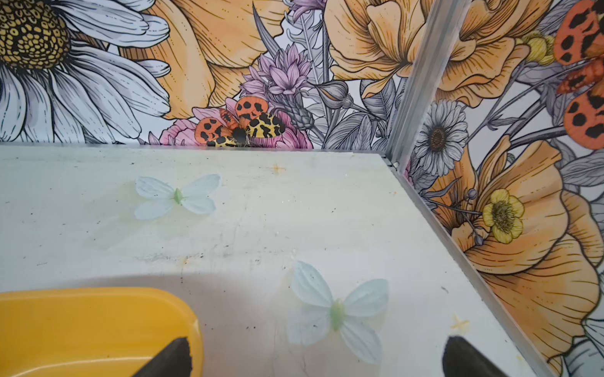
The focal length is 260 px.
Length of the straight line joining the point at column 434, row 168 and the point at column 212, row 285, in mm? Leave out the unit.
398

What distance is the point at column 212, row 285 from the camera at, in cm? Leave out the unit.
24.8

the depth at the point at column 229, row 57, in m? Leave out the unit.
0.407

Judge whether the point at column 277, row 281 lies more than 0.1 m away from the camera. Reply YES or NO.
YES.

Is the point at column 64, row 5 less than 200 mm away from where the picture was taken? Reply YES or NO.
NO.

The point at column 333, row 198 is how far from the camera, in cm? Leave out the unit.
37.4

